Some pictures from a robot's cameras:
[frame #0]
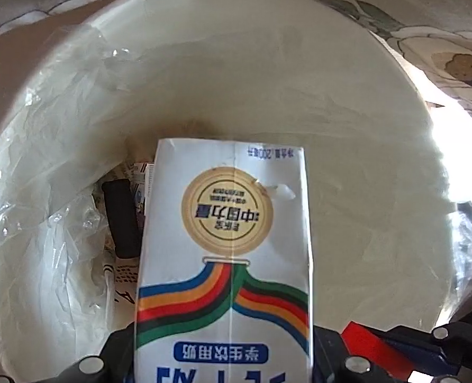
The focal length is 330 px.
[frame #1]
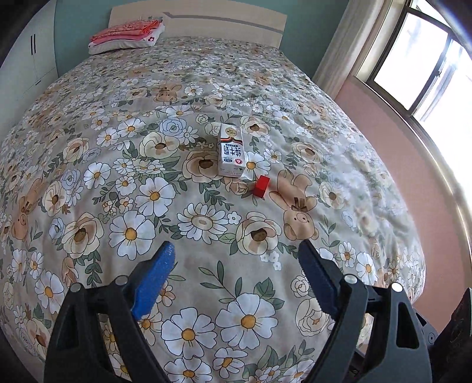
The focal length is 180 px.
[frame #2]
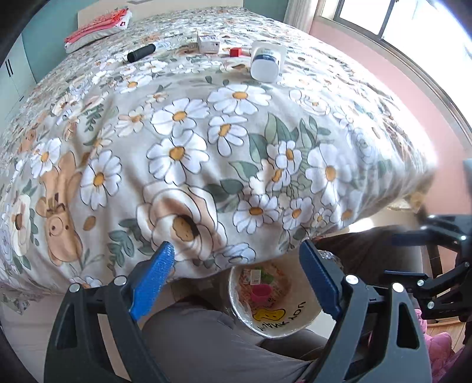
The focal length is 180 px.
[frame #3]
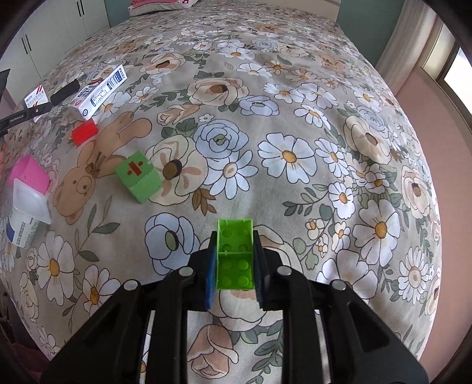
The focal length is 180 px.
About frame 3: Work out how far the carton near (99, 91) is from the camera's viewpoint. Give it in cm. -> 20.4
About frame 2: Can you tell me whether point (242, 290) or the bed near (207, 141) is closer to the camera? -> bed near (207, 141)
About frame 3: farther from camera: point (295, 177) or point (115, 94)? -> point (115, 94)
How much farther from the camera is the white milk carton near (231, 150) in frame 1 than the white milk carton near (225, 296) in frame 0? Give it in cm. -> 26.3
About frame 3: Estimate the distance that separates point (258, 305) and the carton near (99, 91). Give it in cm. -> 36.8
